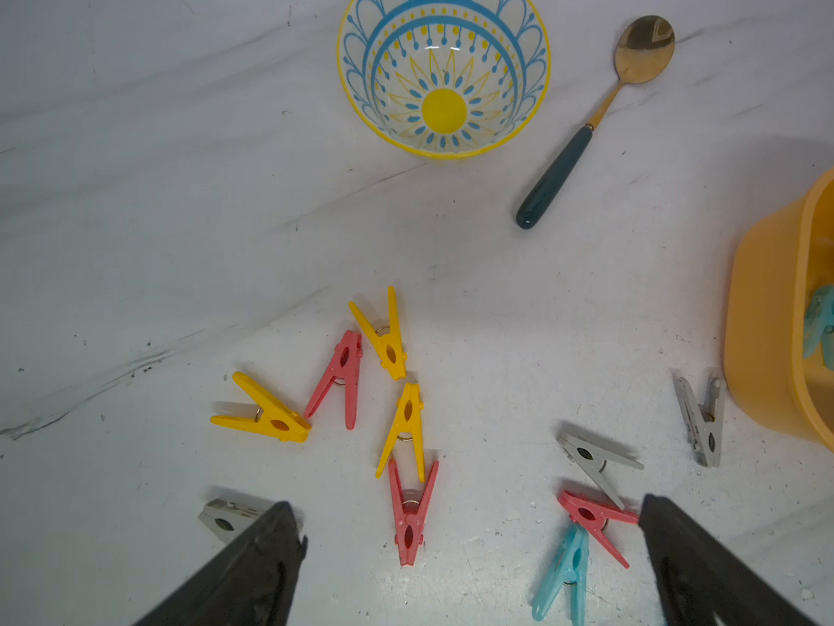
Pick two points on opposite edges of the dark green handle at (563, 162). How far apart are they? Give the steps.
True size ≈ 8.6 cm
Edges: (520, 226), (589, 126)
Size in pixels = √((589 − 520)² + (226 − 126)²) = 121 px
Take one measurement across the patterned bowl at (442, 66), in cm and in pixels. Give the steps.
True size ≈ 11.6 cm
Edges: (342, 79), (548, 79)
Size in pixels = 548 − 342 = 206 px
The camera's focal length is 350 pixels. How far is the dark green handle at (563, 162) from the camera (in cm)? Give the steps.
Depth = focal length × true size ÷ size in pixels = 350 × 8.6 ÷ 121 = 24.9 cm
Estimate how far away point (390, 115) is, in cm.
22.9
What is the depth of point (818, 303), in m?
0.25
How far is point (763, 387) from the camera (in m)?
0.20
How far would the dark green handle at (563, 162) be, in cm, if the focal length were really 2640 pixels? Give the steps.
Depth = focal length × true size ÷ size in pixels = 2640 × 8.6 ÷ 121 = 187.6 cm
